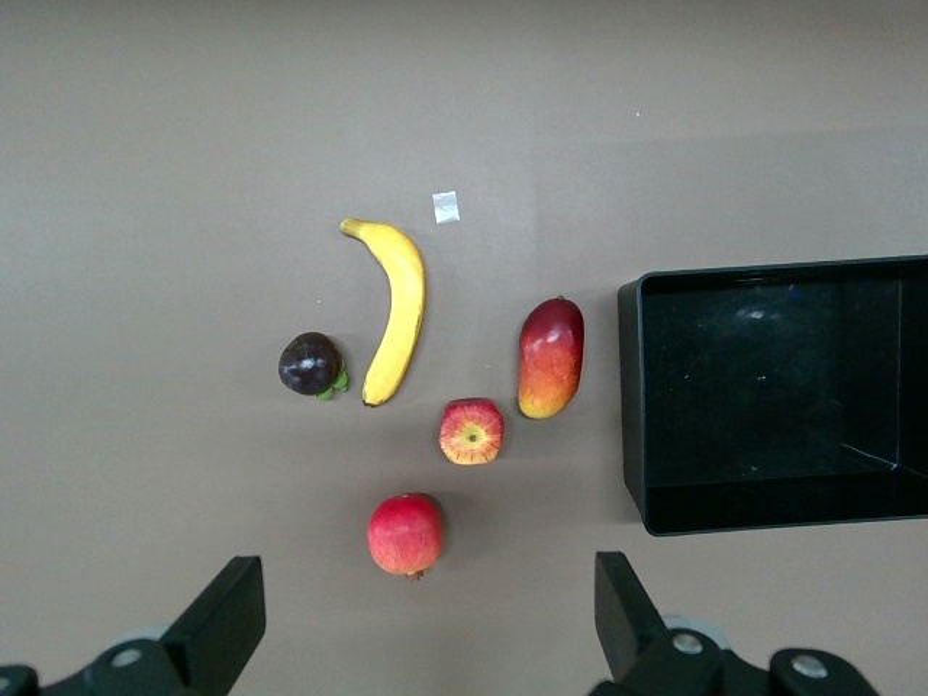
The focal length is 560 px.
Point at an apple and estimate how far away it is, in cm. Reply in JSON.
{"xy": [471, 431], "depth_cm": 54.2}
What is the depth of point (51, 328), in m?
0.59
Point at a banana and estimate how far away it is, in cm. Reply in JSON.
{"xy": [392, 247], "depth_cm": 55.2}
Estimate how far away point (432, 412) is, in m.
0.60
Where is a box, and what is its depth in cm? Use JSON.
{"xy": [775, 380], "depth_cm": 59.8}
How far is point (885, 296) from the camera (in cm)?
58.8
